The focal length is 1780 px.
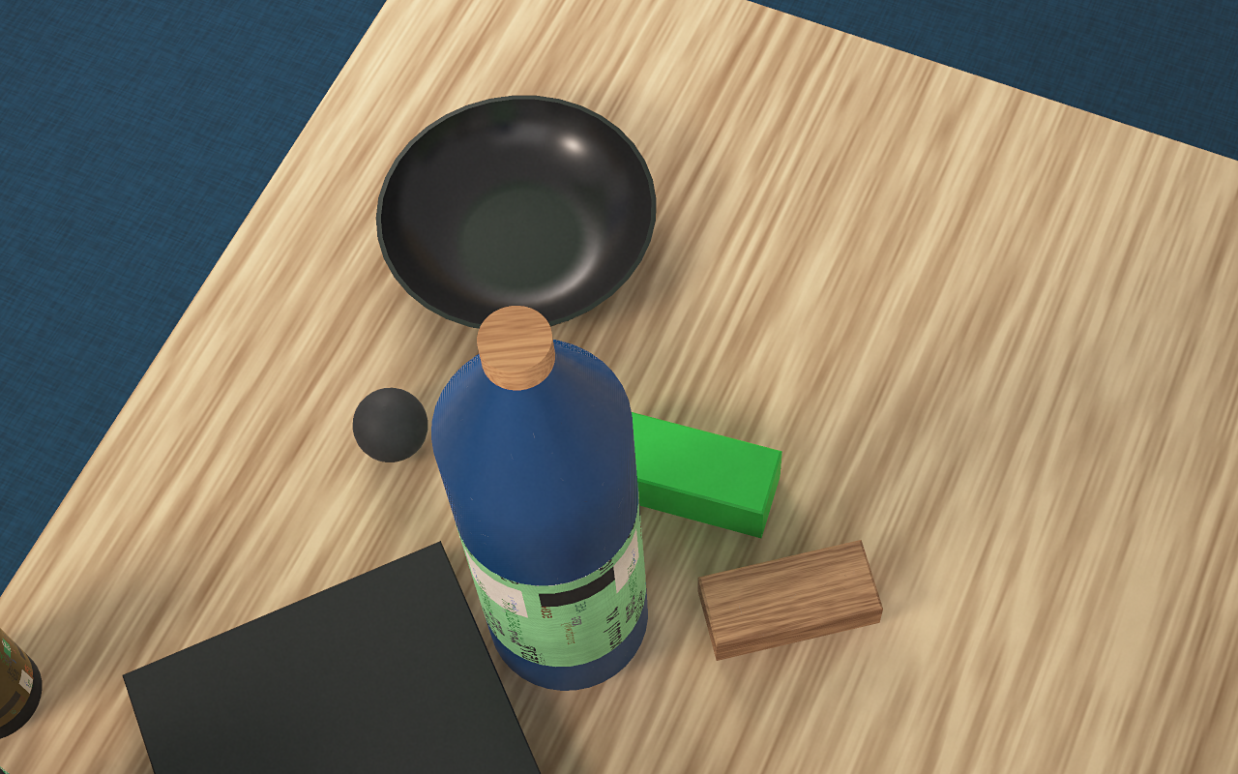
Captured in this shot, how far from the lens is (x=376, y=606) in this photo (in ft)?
3.171

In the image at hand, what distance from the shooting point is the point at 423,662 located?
0.951 metres

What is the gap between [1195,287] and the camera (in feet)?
3.479

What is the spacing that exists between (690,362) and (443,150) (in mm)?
207

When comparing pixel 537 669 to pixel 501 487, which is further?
pixel 537 669

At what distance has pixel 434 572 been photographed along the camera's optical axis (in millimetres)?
974

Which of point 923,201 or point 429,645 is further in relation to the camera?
point 923,201

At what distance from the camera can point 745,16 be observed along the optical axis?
1.169 m

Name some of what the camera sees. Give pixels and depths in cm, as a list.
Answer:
- bottle (545, 501): 75.2 cm

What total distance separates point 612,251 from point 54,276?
40.14 inches

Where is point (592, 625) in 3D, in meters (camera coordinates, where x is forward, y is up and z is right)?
(0.883, -0.118, -0.013)

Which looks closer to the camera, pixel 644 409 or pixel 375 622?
pixel 375 622

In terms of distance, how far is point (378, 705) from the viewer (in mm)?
940

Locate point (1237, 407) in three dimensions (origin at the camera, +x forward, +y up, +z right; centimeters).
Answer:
(102.3, -1.2, 35.5)

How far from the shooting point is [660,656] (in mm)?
969

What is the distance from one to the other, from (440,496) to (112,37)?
1.228 meters

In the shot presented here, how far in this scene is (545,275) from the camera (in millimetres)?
1079

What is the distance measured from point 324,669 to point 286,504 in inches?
4.48
